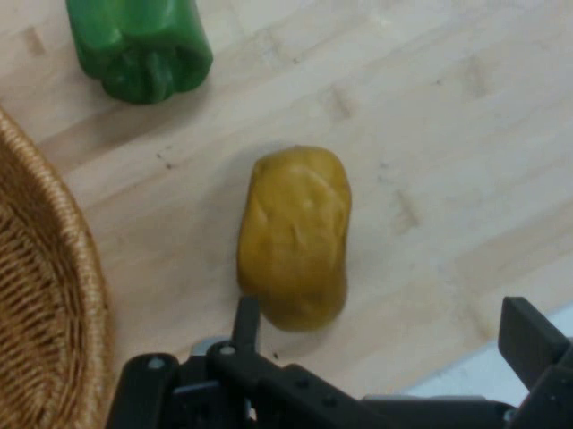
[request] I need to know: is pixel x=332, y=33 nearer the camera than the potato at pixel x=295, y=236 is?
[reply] no
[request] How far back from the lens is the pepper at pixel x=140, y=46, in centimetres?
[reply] 26.1
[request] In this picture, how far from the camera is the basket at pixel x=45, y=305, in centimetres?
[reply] 29.8
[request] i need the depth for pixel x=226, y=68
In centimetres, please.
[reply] 31.6
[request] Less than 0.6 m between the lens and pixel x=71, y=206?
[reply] yes
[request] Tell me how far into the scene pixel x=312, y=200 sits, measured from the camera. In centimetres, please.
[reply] 25.3
